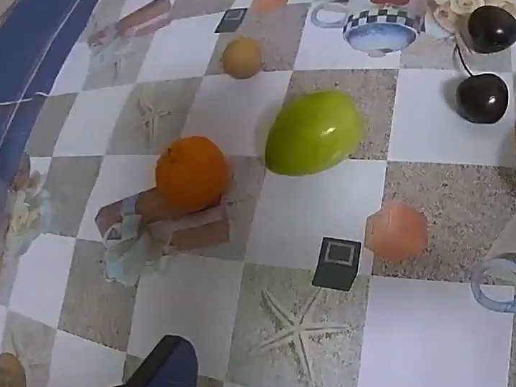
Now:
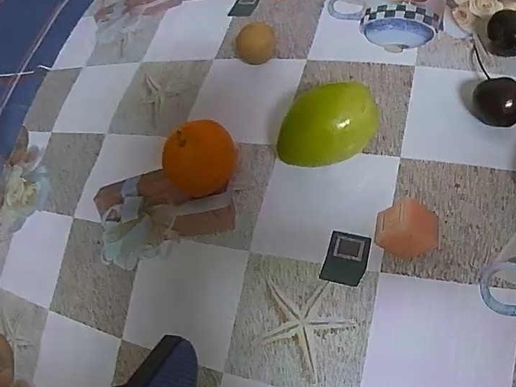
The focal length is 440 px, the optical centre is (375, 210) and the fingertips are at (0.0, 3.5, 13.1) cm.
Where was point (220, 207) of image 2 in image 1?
[215, 220]
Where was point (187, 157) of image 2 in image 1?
[179, 174]
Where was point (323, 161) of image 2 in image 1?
[311, 169]
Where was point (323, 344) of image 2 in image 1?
[319, 350]
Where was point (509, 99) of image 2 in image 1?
[492, 95]
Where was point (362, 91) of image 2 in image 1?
[346, 98]
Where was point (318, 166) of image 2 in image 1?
[307, 174]
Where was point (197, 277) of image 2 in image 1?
[196, 290]
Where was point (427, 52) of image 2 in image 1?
[410, 54]
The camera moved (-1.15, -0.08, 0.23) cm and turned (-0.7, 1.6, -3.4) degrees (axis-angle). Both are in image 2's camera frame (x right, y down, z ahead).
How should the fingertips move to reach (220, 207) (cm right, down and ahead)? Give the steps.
Same point in image 1: (215, 220)
Lens distortion: too large to triangulate
Depth ≈ 22.4 cm
Right of the camera ≈ -8.2 cm
Down from the camera ≈ -0.2 cm
From the fingertips = (right, down, depth) − fingertips = (-8.2, -0.2, 22.4) − (0.0, 3.5, 13.1) = (-8.2, -3.7, 9.3) cm
If I closed now, would that point be between the fingertips? no
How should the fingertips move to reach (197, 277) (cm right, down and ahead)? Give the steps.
Same point in image 1: (196, 290)
Lens distortion: too large to triangulate
Depth ≈ 21.1 cm
Right of the camera ≈ -9.1 cm
Down from the camera ≈ 3.5 cm
From the fingertips = (right, down, depth) − fingertips = (-9.1, 3.5, 21.1) − (0.0, 3.5, 13.1) = (-9.1, 0.0, 8.0) cm
If I closed now, would that point be between the fingertips? no
